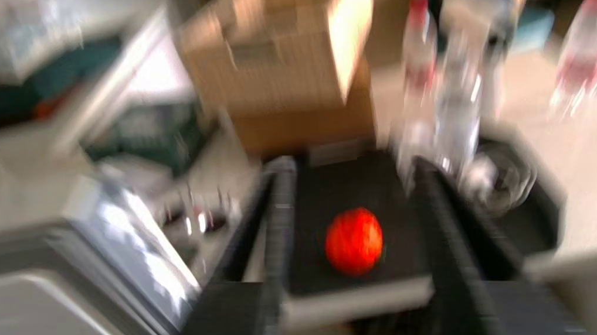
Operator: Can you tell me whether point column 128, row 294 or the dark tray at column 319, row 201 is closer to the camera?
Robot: Point column 128, row 294.
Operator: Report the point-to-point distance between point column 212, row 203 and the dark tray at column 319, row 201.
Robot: 0.220 m.
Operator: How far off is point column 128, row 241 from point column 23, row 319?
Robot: 0.103 m.
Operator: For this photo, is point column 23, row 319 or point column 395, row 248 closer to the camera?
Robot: Point column 23, row 319.
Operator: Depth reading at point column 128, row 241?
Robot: 0.381 m.
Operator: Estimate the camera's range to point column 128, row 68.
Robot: 1.466 m.
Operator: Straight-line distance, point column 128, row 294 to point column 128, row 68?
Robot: 1.284 m.
